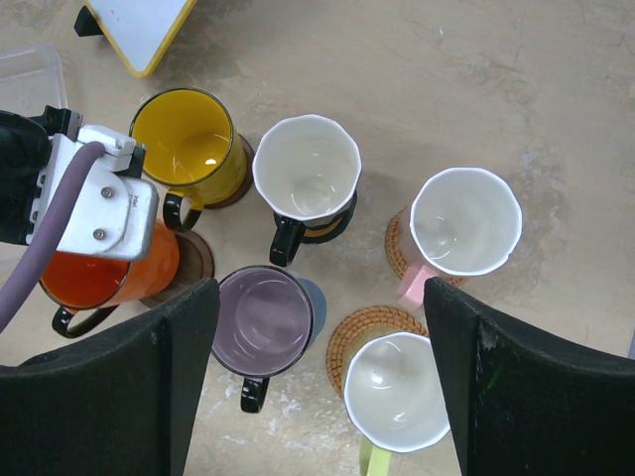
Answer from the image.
> What's the depth of the white-pink mug in this frame? No need to be exact. Spell it out.
thirty-seven centimetres
> Is the gripper going to be short of the yellow cup at (194, 156) even after moving 50 centimetres in the direction it points?
nope
> Which way is the white-pink mug, left or right of the gripper jaws?
right
> What is the forward (approach-axis) distance from the jaw tips to the orange-red cup at (80, 282)? No need to be exact. Spell it out.
eleven centimetres
> How far in front of the tool tip does the dark brown coaster at (194, 253) sit along the tool axis, ignoring sideways offset? No need to be exact. Spell it out.
sixteen centimetres
> The gripper needs to line up with the dark brown coaster at (194, 253); what side-to-side move does that take? No need to be exact. Spell it out.
left by thirteen centimetres
> Please report the left/right offset of the yellow cup at (194, 156) from the gripper. No need to be exact. Spell it out.
left by thirteen centimetres
